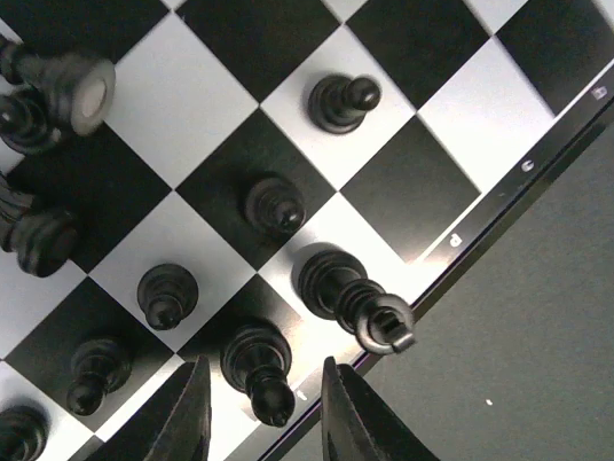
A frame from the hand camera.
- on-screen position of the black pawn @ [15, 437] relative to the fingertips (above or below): below
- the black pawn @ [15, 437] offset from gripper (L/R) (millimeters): left 63
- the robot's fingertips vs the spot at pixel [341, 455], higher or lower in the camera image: higher
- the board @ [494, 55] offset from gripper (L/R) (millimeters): right 64
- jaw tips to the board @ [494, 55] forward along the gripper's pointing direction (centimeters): 6.5
